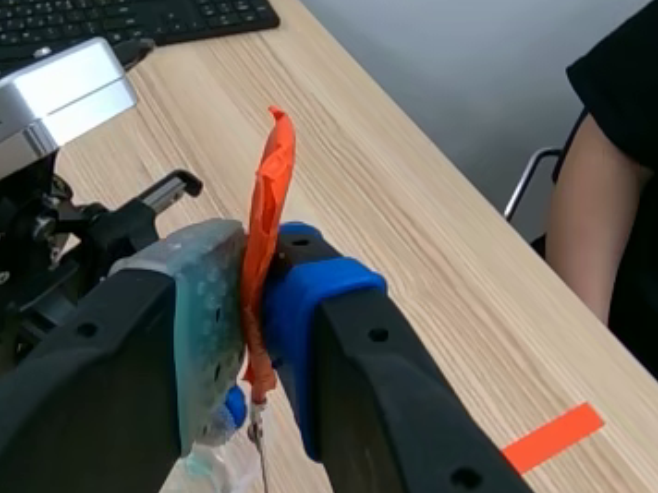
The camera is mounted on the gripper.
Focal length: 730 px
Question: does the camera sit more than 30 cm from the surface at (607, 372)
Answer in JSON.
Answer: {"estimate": true}

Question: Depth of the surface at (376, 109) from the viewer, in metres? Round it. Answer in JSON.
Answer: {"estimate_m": 0.71}

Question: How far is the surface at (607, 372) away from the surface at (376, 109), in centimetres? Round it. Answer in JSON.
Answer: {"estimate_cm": 33}

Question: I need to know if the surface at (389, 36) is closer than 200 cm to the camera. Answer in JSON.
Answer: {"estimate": true}

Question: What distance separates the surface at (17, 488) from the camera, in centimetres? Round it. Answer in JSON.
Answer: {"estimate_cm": 7}

